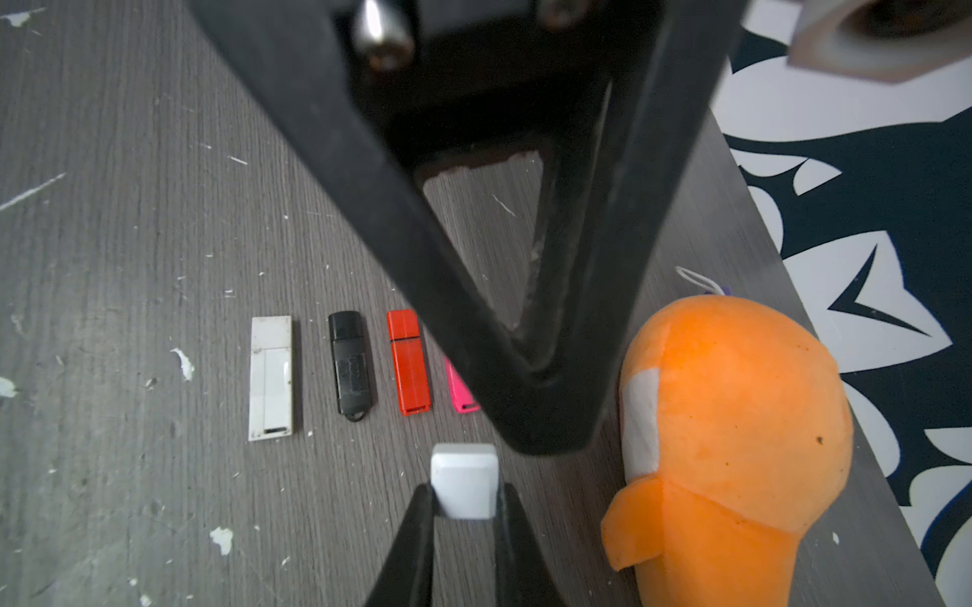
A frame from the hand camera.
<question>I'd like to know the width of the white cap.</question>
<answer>1.8 centimetres</answer>
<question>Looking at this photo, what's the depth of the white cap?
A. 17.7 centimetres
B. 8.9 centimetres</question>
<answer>B.</answer>
